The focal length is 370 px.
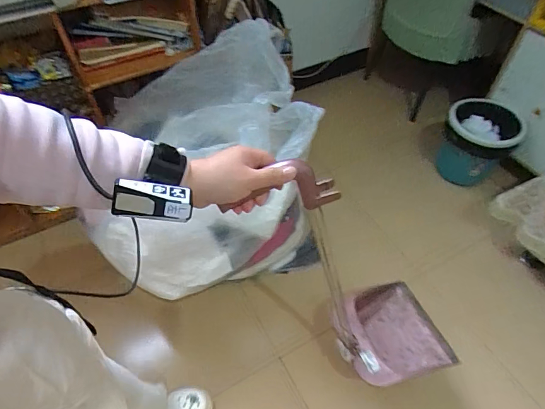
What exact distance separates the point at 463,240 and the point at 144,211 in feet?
4.481

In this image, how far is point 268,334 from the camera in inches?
48.41

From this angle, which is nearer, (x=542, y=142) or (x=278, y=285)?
(x=278, y=285)

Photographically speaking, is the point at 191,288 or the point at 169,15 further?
the point at 169,15

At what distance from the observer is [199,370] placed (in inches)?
46.34

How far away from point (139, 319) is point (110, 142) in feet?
3.379

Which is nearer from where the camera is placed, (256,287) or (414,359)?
(414,359)

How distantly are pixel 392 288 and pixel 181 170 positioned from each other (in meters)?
0.912

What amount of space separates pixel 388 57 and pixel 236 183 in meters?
1.743

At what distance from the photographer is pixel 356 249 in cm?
151.0

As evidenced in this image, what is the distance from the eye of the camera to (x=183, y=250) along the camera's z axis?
0.915 meters

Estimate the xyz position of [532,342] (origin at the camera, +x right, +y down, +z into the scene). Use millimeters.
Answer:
(883, 468, 1247)

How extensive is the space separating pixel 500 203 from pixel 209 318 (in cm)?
105.6

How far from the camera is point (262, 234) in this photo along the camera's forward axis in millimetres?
991

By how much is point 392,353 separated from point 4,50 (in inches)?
57.70

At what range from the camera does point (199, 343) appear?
1.219 meters

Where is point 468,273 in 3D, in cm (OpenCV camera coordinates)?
(73.2, 25.8, 137.3)

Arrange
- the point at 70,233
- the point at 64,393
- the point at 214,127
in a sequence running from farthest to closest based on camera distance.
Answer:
the point at 70,233 → the point at 214,127 → the point at 64,393

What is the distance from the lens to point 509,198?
120.7 cm

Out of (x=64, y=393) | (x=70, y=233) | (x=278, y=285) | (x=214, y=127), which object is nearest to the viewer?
(x=64, y=393)

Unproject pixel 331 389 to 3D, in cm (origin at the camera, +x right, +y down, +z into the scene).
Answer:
(18.6, 58.3, 115.7)

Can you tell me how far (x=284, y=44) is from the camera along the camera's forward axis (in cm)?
126.0

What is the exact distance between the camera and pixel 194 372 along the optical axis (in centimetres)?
117.2
